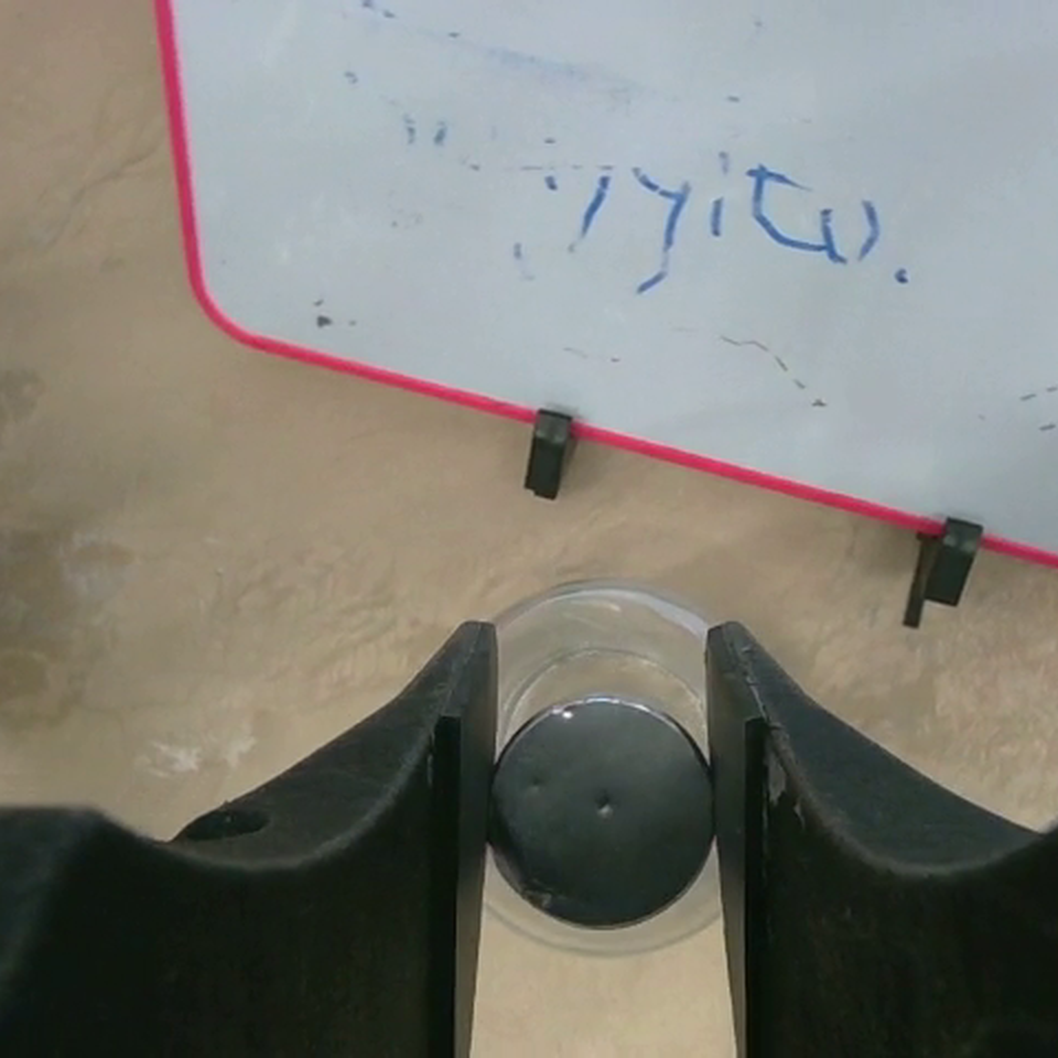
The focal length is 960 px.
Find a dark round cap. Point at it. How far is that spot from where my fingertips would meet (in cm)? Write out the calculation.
Where the fingertips would meet: pixel (604, 643), depth ≈ 15.0 cm
Dark round cap: pixel (600, 827), depth ≈ 13.3 cm
Forward = object depth - fingertip depth = 13.3 - 15.0 = -1.7 cm
Right of the fingertips ≈ 0.0 cm
Down from the fingertips ≈ 2.4 cm
Distance = sqrt(forward^2 + right^2 + down^2) = sqrt((-1.7)^2 + 0.0^2 + 2.4^2) = 2.9 cm
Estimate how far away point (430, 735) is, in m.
0.10
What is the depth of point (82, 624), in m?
0.37
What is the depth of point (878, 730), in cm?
36.9
